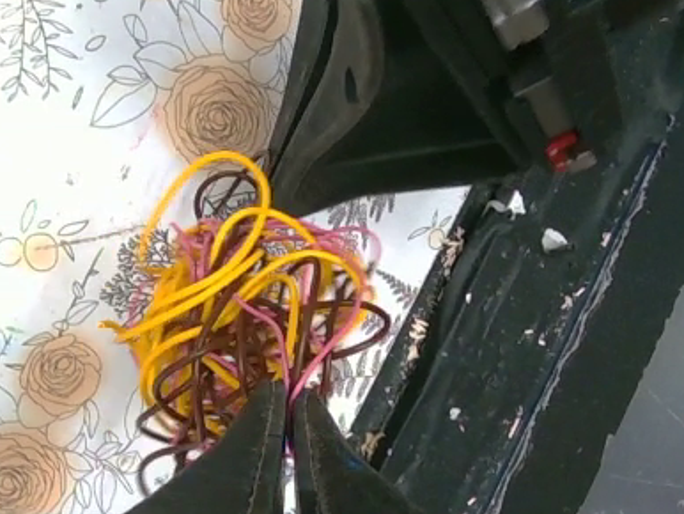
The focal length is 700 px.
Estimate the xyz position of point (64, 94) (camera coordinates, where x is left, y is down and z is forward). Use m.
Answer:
(0.091, -0.053, 0.227)

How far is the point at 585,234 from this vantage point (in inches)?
13.24

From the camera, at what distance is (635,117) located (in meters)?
0.341

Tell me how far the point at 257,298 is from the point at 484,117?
71mm

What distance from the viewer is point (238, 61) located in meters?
0.252

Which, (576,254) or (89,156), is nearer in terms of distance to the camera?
(89,156)

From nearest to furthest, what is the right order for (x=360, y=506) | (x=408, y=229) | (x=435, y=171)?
(x=360, y=506), (x=435, y=171), (x=408, y=229)

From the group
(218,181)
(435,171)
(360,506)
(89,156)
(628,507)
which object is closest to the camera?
(360,506)

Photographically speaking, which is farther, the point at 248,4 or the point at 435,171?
the point at 248,4

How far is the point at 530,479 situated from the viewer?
0.332 metres

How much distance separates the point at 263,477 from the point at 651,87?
0.317 metres

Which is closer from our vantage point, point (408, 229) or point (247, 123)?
point (247, 123)

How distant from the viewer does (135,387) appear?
9.59 inches

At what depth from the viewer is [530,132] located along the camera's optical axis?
0.553ft

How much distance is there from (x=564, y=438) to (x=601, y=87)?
9.23 inches

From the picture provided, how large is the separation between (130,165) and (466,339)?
0.164m

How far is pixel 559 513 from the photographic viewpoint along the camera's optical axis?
0.343 m

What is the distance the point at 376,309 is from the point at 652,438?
0.620 ft

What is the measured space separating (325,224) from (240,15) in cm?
8.1

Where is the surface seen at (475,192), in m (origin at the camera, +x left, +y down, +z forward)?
(-0.058, -0.028, 0.311)

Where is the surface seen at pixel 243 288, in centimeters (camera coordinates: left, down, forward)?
(2.5, 0.8, 17.8)

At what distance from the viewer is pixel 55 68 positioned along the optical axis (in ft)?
0.738

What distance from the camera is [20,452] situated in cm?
22.7
